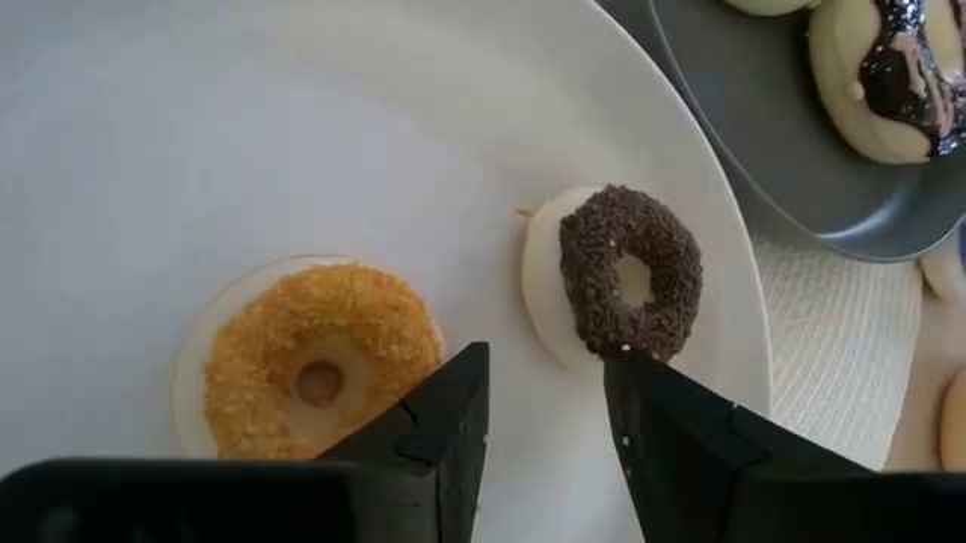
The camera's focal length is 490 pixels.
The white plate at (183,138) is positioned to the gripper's left.
